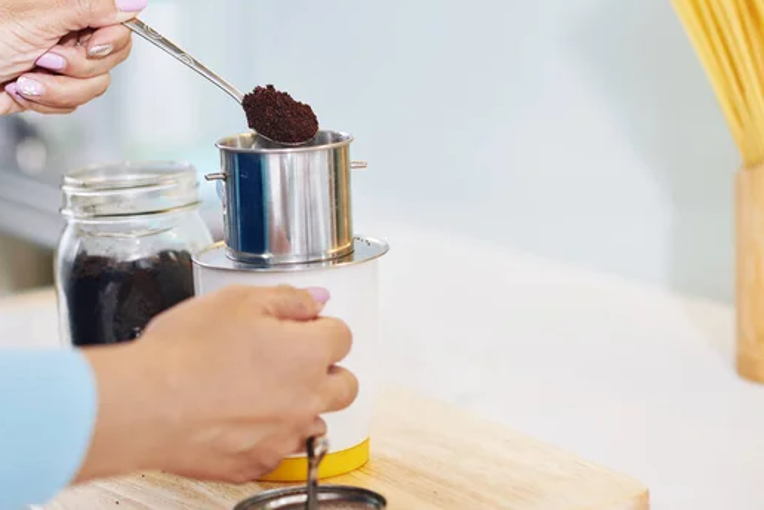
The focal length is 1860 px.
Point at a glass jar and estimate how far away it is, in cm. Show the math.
Pixel: (126, 248)
Edge pixels: (85, 344), (162, 162)
Apparent size = sqrt((162 - 85)^2 + (344 - 162)^2) = 198 px
Actual size ≈ 10.6 cm
Distance = focal length * actual size / apparent size = 1860 * 10.6 / 198 = 99.6 cm
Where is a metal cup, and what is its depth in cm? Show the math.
Pixel: (286, 199)
Edge pixels: (206, 178), (350, 203)
Apparent size = sqrt((350 - 206)^2 + (203 - 178)^2) = 146 px
Actual size ≈ 6.8 cm
Distance = focal length * actual size / apparent size = 1860 * 6.8 / 146 = 86.6 cm
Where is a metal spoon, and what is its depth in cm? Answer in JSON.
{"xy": [179, 55], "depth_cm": 95.8}
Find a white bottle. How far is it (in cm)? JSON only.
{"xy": [157, 71], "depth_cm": 175.2}
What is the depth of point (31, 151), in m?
1.94
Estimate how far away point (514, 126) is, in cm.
126.7
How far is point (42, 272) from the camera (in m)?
1.68
